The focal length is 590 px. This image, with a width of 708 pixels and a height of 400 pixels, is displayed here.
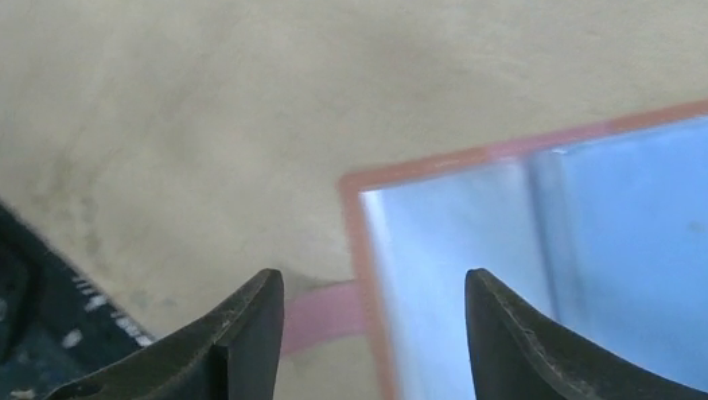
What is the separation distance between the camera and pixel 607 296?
0.624ft

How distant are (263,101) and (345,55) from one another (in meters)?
0.042

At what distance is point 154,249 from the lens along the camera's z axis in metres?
0.285

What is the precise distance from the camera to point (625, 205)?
7.29 inches

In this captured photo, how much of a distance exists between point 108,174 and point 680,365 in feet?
0.857

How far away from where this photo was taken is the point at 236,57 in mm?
251

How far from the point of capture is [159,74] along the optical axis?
272 millimetres

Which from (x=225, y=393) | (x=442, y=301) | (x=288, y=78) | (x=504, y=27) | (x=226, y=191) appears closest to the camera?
(x=225, y=393)

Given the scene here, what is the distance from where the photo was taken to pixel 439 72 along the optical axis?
0.211 metres

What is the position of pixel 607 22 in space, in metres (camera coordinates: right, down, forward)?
(0.081, -0.056, 0.183)

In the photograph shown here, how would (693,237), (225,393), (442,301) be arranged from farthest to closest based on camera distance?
(442,301)
(693,237)
(225,393)

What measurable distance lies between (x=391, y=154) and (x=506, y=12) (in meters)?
0.064

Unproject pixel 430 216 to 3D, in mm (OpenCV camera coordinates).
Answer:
(28, 6, 218)

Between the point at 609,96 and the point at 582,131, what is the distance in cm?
1.4

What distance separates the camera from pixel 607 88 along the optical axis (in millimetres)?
185

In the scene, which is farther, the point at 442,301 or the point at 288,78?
the point at 288,78

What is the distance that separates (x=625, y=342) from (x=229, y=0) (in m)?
0.202

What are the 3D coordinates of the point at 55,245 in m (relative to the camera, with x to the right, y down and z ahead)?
(-0.160, 0.025, 0.318)

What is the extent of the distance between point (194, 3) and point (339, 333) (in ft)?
0.507

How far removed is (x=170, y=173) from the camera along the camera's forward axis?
275 millimetres

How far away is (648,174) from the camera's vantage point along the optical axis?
0.181 meters

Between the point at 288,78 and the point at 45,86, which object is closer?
the point at 288,78

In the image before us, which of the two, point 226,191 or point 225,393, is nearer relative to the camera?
point 225,393
